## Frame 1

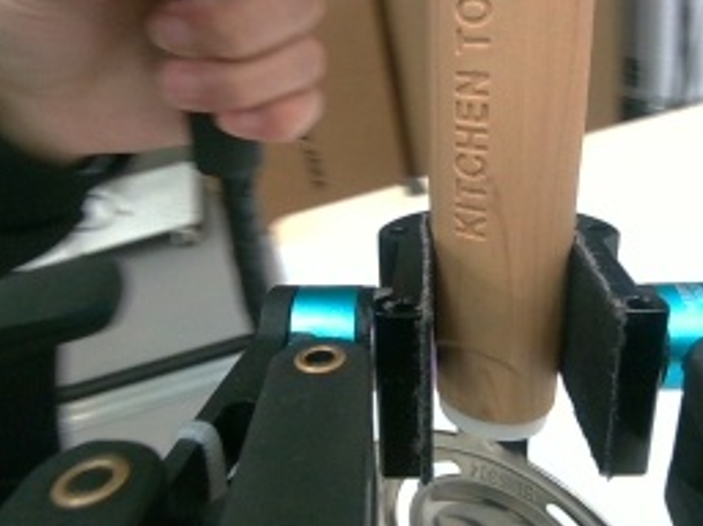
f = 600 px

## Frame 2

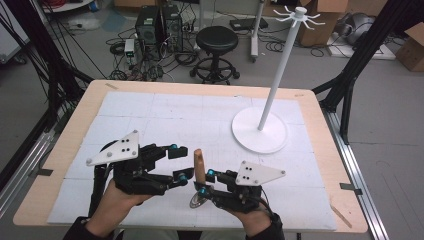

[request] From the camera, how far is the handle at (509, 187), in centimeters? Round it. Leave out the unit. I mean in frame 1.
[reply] 8
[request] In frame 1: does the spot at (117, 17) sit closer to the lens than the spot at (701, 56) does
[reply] Yep
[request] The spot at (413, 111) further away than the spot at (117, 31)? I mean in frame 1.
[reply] Yep
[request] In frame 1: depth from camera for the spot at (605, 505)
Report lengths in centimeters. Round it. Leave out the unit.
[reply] 25
